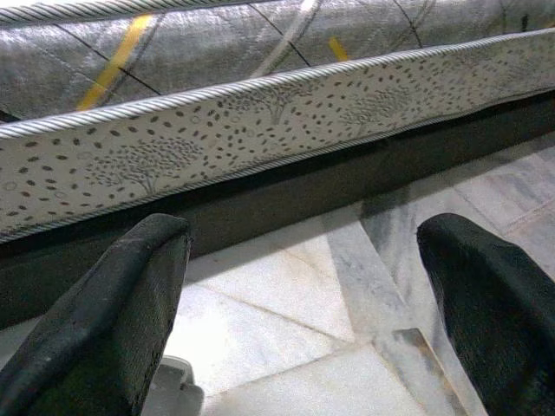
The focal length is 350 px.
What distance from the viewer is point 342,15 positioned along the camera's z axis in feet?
1.06

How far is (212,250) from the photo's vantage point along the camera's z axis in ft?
1.93

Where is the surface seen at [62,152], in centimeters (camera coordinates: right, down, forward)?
(-17.6, -4.3, 28.6)

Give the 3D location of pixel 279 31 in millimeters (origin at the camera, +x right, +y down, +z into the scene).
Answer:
(1, -150, 303)

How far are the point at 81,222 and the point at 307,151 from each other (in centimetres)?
27.7

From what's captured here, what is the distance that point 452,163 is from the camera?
2.603 ft

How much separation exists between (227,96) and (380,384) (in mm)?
499

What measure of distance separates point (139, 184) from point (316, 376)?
1.298 feet

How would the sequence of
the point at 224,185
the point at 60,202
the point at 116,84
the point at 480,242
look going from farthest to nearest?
the point at 224,185 → the point at 60,202 → the point at 116,84 → the point at 480,242

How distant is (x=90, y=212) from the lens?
0.37m

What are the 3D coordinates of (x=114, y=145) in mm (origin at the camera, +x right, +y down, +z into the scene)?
(-141, -52, 303)

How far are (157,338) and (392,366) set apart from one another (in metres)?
0.59

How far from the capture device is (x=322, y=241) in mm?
671

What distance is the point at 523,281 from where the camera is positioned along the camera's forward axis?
65mm

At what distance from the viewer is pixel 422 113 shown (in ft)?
1.67

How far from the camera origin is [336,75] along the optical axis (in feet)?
1.16

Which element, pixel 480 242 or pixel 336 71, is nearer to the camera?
pixel 480 242

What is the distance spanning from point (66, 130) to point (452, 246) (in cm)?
28.5

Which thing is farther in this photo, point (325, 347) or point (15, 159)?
point (325, 347)

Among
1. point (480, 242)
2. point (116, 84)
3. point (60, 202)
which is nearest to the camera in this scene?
point (480, 242)

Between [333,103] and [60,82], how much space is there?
25.9cm

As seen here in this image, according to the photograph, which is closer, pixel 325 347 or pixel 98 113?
pixel 98 113

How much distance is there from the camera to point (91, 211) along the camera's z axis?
36.7 centimetres
